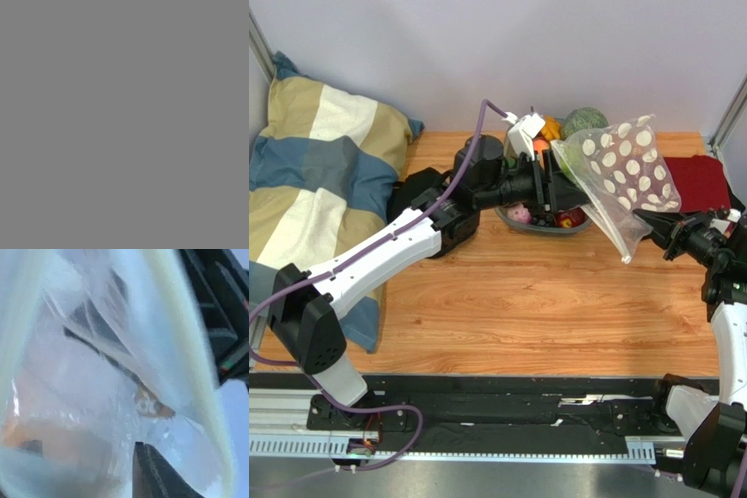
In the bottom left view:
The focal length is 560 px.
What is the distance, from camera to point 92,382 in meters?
0.152

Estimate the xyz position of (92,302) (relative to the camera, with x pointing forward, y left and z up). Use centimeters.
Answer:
(14.7, 0.9, 1.8)

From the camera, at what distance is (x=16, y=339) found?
0.126 m

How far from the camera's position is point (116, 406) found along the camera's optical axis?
0.155 metres

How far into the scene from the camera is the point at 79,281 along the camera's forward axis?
144mm

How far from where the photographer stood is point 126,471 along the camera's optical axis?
6.08 inches

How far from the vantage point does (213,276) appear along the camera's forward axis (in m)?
0.293

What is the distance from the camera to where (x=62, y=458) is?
14.4 cm

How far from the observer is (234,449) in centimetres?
81.6

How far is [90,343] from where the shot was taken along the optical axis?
0.492 ft
